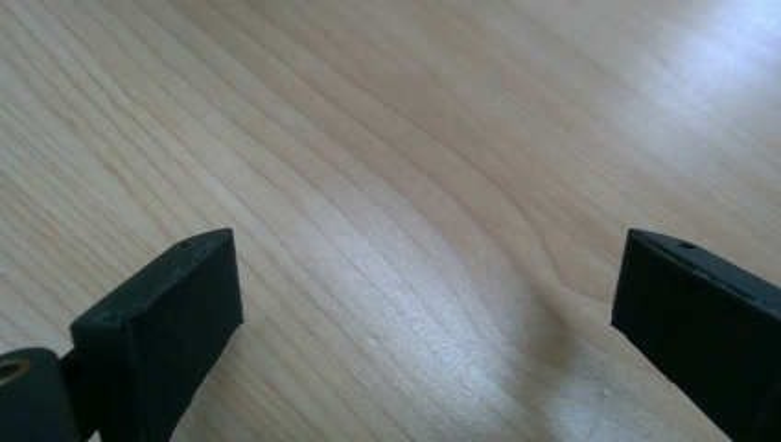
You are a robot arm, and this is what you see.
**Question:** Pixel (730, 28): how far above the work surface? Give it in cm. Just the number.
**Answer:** 0.0

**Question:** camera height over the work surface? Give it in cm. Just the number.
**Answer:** 10.7

